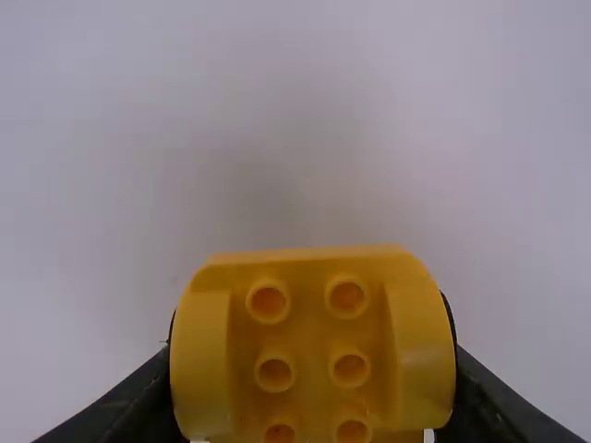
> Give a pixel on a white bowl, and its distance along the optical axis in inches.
white bowl not found
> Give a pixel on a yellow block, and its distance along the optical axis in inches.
[312, 346], 3.0 in
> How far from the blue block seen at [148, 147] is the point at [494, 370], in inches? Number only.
not in the image
